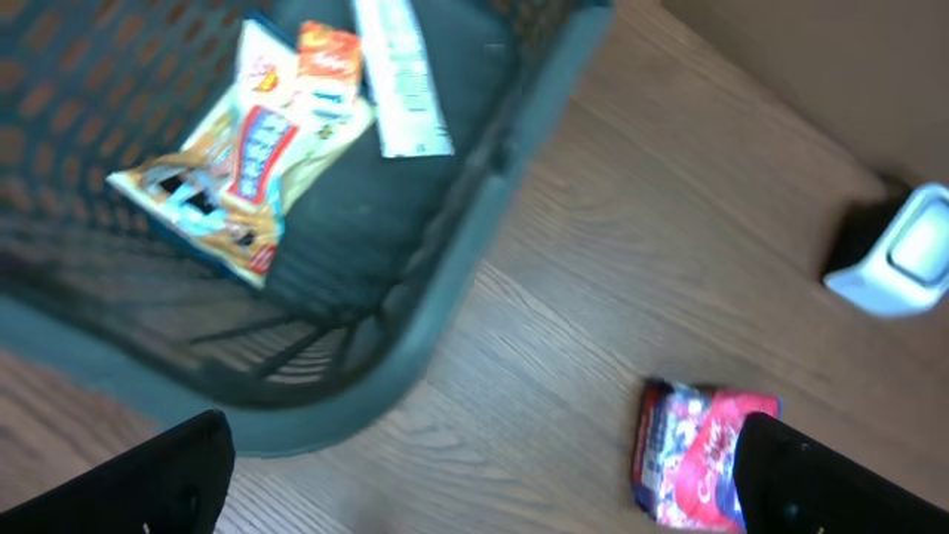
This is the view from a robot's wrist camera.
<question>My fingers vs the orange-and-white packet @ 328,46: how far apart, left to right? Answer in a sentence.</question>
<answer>Laterally, the orange-and-white packet @ 328,46 lies away from the gripper tips by 128 millimeters to the left.</answer>
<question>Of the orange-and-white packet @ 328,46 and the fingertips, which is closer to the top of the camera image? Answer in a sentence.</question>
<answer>The orange-and-white packet @ 328,46 is nearer the top of the camera image than the fingertips.</answer>
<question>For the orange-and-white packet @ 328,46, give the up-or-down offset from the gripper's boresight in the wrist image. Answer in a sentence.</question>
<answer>The TCP, moving up or down in the tool frame to center on the orange-and-white packet @ 328,46, needs to go 62 millimeters up.</answer>
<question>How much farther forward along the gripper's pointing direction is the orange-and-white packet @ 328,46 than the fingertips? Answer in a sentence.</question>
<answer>Ignoring sideways offset, the orange-and-white packet @ 328,46 is ahead of the fingertips along the gripper's pointing direction by 382 millimeters.</answer>
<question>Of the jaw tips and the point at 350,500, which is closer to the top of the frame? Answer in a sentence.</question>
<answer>The jaw tips are nearer the top of the frame than the point at 350,500.</answer>
